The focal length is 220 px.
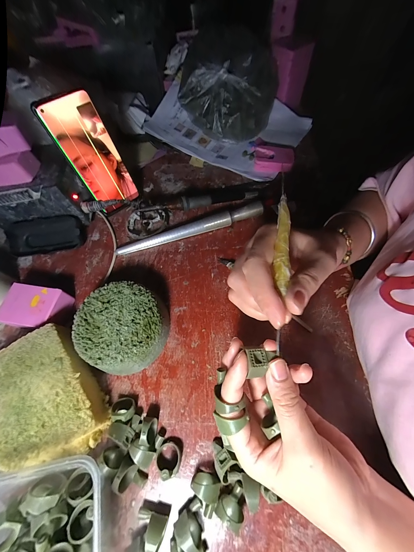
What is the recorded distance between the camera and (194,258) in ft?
1.092

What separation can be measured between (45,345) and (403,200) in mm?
435

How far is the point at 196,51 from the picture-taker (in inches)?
13.69

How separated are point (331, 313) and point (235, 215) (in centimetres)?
19.9

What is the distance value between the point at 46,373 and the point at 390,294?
345mm

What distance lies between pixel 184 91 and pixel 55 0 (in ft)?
0.801

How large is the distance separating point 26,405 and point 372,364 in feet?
1.118

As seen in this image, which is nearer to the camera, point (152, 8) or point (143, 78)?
point (152, 8)

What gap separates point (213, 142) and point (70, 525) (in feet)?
1.835

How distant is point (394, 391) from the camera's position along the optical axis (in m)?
0.180

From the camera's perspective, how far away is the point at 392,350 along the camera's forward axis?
0.185 meters

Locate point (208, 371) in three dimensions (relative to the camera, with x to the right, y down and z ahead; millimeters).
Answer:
(2, 115, 259)

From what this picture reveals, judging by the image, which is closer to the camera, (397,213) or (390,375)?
(390,375)

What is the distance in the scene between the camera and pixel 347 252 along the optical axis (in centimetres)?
23.6

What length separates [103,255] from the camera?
344 millimetres

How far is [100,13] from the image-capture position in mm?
341

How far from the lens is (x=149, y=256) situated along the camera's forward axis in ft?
1.112

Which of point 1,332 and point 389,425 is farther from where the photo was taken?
point 1,332

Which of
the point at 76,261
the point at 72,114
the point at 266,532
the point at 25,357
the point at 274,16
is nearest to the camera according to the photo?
the point at 266,532

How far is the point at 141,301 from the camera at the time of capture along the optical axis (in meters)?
0.260

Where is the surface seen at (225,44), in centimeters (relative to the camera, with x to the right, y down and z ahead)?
(3.1, -39.1, 36.4)

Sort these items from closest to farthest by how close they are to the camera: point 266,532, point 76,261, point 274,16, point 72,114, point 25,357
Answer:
point 266,532, point 25,357, point 72,114, point 76,261, point 274,16

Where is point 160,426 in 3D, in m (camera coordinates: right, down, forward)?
(-0.051, 0.165, 0.236)
